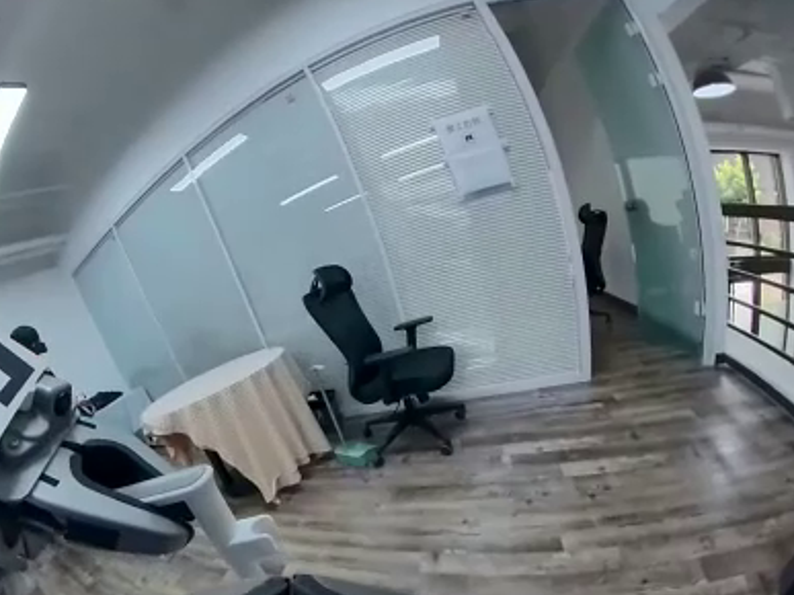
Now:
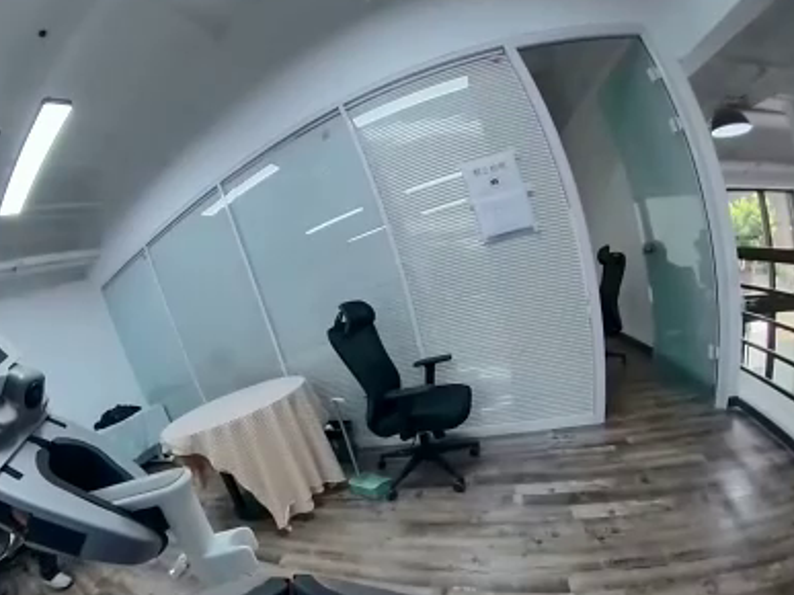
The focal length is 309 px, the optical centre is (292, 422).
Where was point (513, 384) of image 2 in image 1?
[497, 344]
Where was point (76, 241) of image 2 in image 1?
[43, 227]
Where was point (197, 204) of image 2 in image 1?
[164, 179]
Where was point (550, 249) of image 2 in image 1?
[528, 206]
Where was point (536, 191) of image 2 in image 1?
[513, 147]
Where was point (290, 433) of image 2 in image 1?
[271, 406]
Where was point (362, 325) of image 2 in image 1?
[338, 290]
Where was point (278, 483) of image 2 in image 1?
[263, 457]
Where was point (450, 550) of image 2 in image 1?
[439, 514]
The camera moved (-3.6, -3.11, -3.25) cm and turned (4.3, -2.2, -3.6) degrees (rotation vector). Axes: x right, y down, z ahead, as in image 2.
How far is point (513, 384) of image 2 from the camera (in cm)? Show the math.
In image 1: (497, 344)
Lens distortion: too large to triangulate
Estimated depth ~ 171.3 cm
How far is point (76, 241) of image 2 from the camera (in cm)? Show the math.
In image 1: (43, 227)
Lens distortion: too large to triangulate
Estimated depth ~ 301.6 cm
